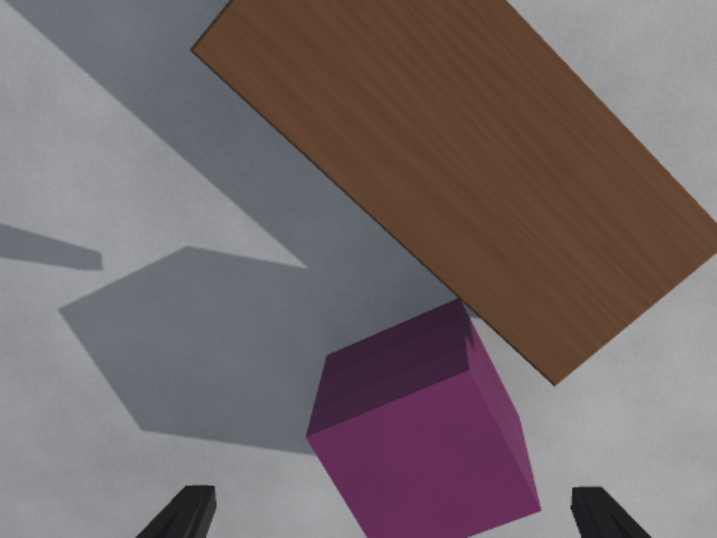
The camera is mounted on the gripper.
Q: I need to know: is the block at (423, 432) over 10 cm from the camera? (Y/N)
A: Y
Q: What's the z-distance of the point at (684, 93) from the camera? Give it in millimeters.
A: 196 mm
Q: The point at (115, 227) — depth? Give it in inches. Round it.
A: 9 in
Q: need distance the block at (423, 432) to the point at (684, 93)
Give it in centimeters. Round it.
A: 11 cm
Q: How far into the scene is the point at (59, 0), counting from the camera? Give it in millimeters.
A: 200 mm
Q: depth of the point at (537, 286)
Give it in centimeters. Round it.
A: 18 cm
